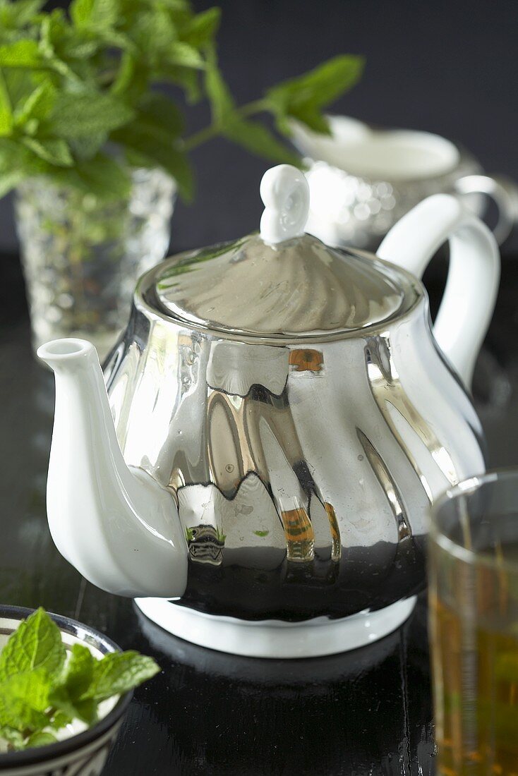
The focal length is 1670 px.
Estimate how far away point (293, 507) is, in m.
0.593
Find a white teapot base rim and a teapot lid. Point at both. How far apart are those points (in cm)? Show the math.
White teapot base rim: pixel (277, 631), depth ~ 63.3 cm
Teapot lid: pixel (279, 279), depth ~ 62.2 cm
Offset across the image ~ 13.3 cm
Depth offset = 63.3 - 62.2 = 1.1 cm
Total distance = sqrt(offset across the image**2 + depth offset**2) = sqrt(13.3**2 + 1.1**2) = 13.3 cm
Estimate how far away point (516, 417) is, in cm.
83.9
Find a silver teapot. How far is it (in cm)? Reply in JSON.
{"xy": [276, 429], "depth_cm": 59.7}
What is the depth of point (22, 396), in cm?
85.4
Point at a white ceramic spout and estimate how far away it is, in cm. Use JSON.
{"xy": [106, 488], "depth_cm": 58.3}
